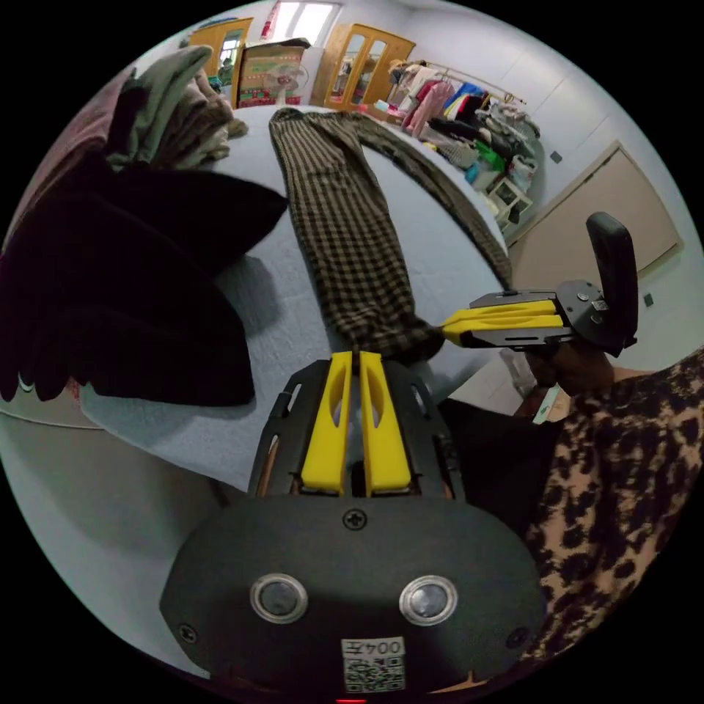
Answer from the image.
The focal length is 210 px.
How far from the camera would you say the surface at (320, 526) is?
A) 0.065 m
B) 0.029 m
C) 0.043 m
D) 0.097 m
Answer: C) 0.043 m
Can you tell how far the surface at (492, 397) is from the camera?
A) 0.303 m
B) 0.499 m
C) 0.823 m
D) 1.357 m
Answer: D) 1.357 m
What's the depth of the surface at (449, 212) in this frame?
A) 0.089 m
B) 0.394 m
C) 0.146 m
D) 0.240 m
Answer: B) 0.394 m
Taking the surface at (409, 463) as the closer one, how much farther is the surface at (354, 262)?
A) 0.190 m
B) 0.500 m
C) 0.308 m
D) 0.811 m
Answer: A) 0.190 m
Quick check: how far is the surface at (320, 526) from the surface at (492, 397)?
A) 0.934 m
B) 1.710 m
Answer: B) 1.710 m
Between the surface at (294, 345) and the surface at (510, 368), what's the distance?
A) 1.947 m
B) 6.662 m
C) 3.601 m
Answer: A) 1.947 m
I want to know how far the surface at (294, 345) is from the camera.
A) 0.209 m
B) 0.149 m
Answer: A) 0.209 m
